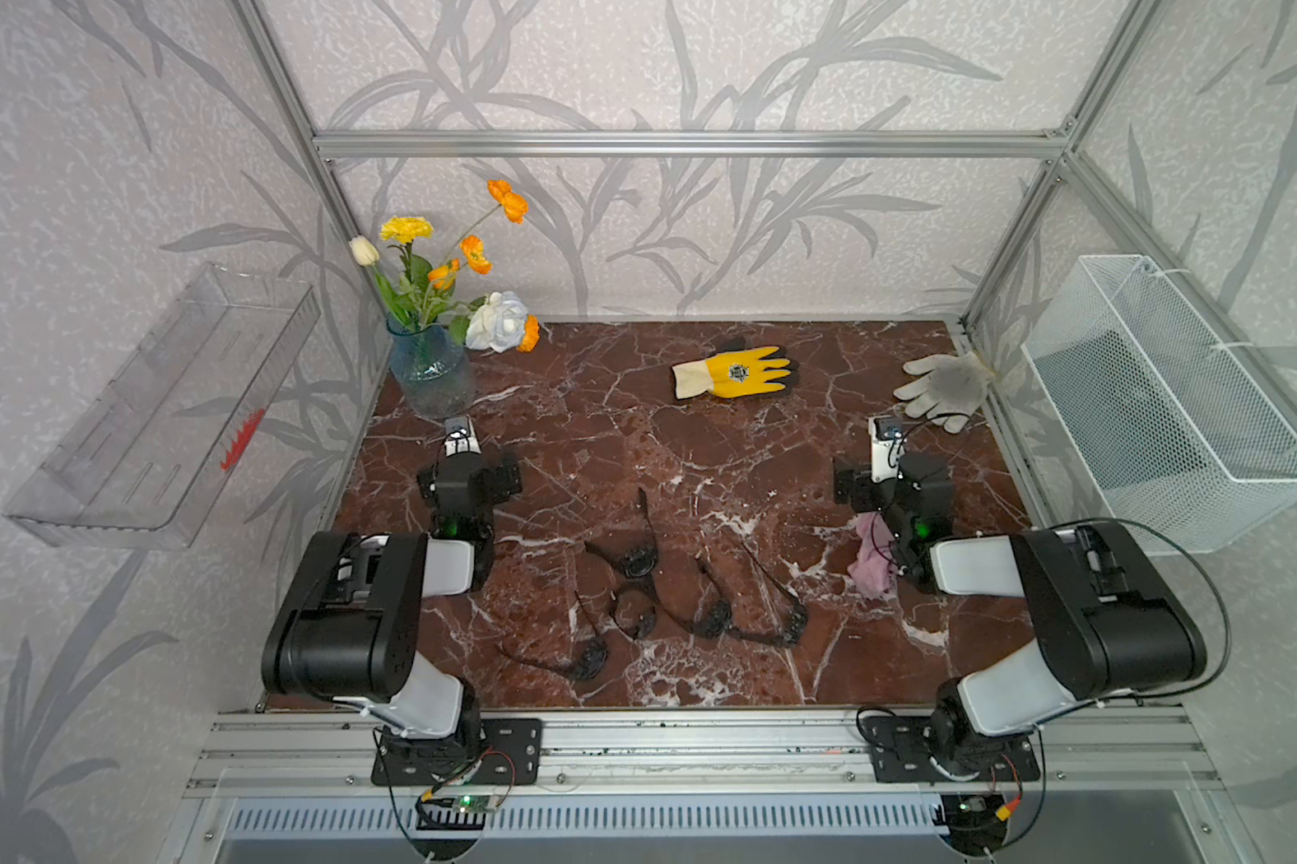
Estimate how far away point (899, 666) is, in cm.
82.0
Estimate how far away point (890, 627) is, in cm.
85.1
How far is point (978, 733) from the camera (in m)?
0.63
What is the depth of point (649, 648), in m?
0.83
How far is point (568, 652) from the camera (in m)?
0.83
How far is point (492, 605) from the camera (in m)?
0.87
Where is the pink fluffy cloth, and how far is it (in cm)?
(873, 569), 84.8 cm
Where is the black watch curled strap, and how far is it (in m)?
(636, 609), 0.868 m
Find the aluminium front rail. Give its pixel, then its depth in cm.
(807, 753), 76.1 cm
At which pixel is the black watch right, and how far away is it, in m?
(792, 635), 0.803 m
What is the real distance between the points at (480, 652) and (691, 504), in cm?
37.3
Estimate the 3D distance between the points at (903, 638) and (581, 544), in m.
0.48
